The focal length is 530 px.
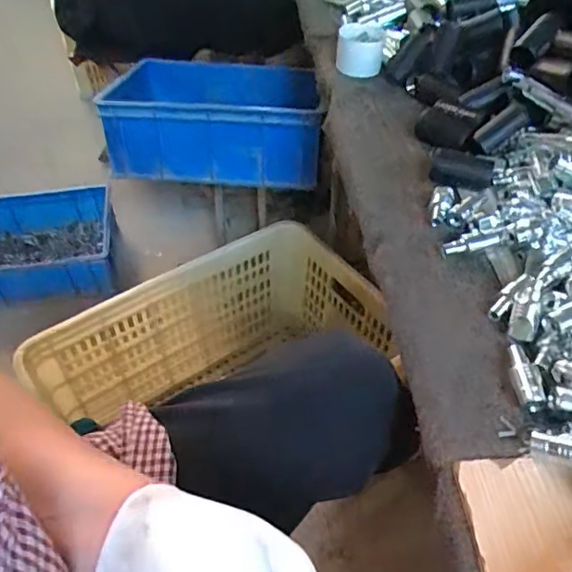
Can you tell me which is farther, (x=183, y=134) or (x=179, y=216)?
(x=179, y=216)

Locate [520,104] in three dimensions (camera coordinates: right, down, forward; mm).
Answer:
(264, -205, 602)

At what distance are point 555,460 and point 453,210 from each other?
259mm

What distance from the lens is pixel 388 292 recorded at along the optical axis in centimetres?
49.3

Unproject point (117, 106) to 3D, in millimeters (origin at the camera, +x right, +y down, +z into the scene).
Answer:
(-271, -287, 857)

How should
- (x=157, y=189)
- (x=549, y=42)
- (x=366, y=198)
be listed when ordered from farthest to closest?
1. (x=157, y=189)
2. (x=549, y=42)
3. (x=366, y=198)

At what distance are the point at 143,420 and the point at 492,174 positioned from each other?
43.2cm

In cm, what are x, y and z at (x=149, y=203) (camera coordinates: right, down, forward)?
(-36.1, -21.9, 141.2)

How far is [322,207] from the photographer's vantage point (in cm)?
135.1

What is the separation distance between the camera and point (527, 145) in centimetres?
59.7

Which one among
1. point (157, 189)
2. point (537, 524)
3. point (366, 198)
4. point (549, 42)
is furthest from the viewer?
point (157, 189)

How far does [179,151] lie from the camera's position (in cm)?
90.4

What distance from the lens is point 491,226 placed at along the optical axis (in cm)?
52.5

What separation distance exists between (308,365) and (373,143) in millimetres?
350

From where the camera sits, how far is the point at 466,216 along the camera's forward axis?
0.529 m

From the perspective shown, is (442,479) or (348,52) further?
(348,52)

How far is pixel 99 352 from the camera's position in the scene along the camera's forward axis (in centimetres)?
88.1

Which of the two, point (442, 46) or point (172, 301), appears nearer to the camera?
point (442, 46)

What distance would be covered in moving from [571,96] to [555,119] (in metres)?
0.029

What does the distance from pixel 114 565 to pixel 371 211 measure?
0.404 m

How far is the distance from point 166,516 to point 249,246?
27.43 inches

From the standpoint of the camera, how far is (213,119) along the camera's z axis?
869 millimetres

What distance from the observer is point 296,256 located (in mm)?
1003
